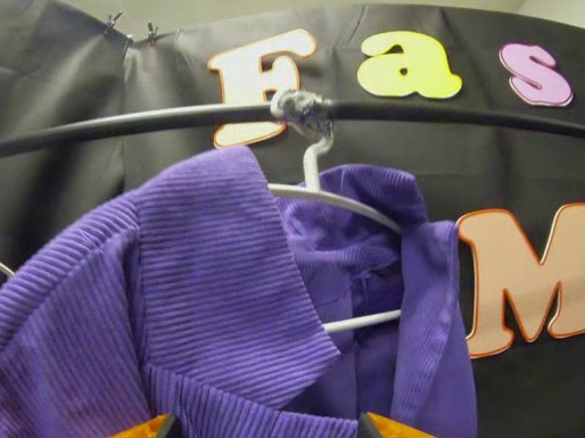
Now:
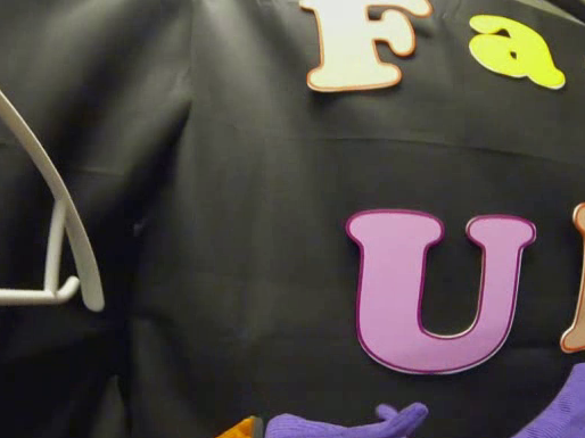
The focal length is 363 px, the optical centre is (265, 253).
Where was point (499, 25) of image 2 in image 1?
[392, 42]
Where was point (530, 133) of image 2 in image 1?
[421, 149]
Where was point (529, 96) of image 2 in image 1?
[419, 111]
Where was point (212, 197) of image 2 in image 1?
hidden
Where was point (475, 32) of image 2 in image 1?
[365, 56]
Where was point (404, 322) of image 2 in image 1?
hidden
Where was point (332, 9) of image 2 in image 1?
[232, 66]
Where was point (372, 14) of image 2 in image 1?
[265, 63]
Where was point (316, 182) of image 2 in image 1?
hidden
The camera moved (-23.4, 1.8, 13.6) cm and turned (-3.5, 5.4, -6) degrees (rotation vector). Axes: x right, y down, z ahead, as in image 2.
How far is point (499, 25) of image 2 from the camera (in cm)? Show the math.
Match in image 1: (392, 42)
Lens distortion: too large to triangulate
Depth by eye ≈ 51.8 cm
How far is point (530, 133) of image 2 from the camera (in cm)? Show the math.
Match in image 1: (421, 149)
Lens distortion: too large to triangulate
Depth by eye ≈ 51.9 cm
